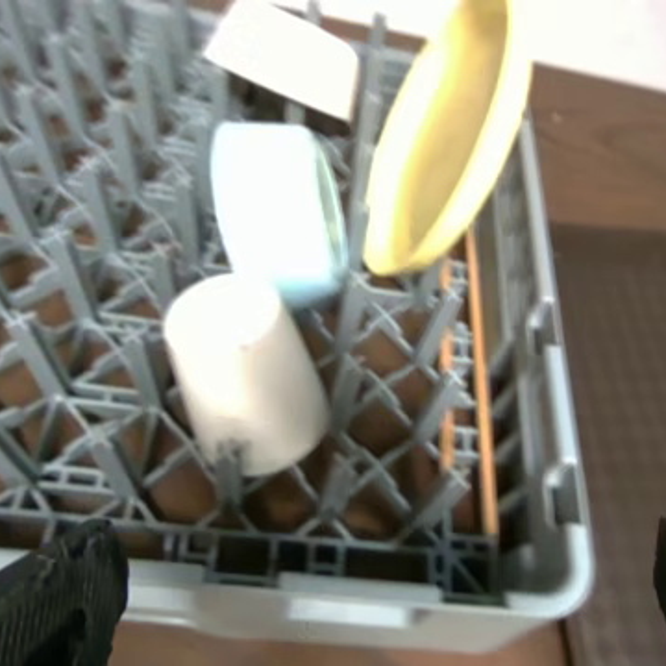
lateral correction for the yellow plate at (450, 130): right
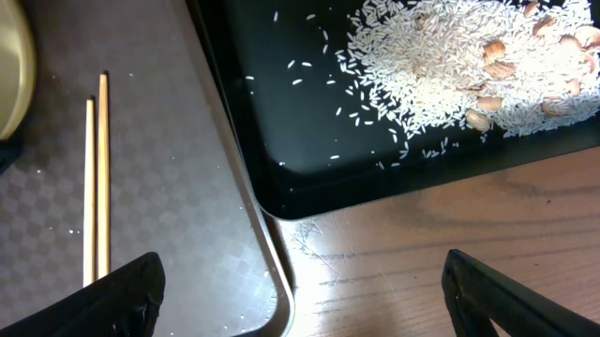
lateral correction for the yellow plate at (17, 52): left
